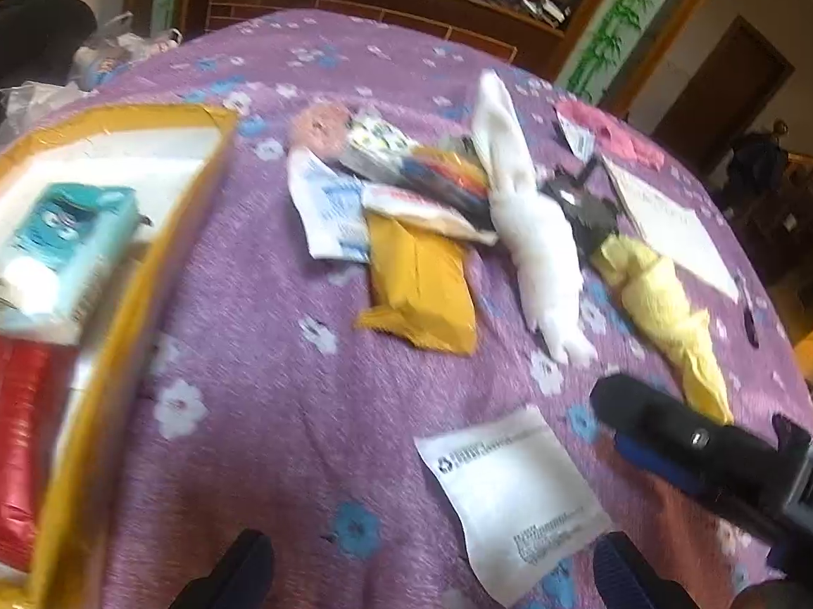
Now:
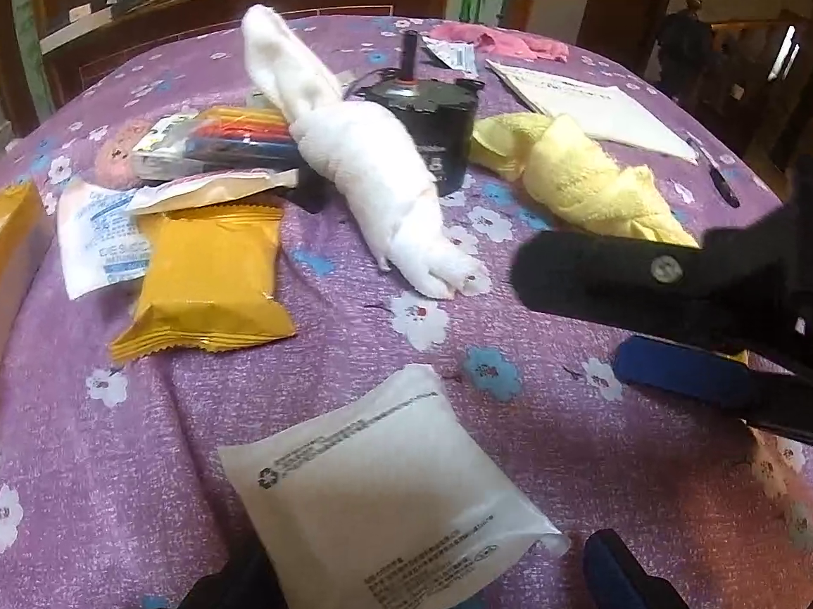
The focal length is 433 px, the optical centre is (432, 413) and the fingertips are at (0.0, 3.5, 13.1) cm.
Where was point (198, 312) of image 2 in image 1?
[429, 316]
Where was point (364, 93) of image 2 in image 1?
[548, 189]
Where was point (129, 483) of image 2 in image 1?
[339, 415]
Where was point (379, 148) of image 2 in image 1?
[556, 245]
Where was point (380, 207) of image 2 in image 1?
[546, 288]
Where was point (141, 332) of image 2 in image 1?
[385, 314]
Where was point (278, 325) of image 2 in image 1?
[468, 346]
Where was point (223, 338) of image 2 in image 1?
[429, 339]
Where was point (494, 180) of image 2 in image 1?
[599, 281]
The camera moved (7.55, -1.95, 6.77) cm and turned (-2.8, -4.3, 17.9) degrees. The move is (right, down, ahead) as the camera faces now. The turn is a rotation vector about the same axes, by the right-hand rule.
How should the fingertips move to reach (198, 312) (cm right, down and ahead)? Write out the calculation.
Same point in image 1: (429, 316)
Lens distortion: too large to triangulate
Depth by eye ≈ 12.5 cm
Right of the camera ≈ -7.7 cm
Down from the camera ≈ -3.3 cm
From the fingertips = (right, down, depth) - fingertips = (-7.7, -3.3, 12.5) - (0.0, 3.5, 13.1) = (-7.7, -6.8, -0.6) cm
Between the fingers? no
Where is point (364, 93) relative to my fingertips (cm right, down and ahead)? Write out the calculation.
Same point in image 1: (548, 189)
Lens distortion: too large to triangulate
Depth by eye ≈ 16.7 cm
Right of the camera ≈ -3.3 cm
Down from the camera ≈ -15.6 cm
From the fingertips = (right, down, depth) - fingertips = (-3.3, -15.6, 16.7) - (0.0, 3.5, 13.1) = (-3.3, -19.1, 3.6) cm
Between the fingers? no
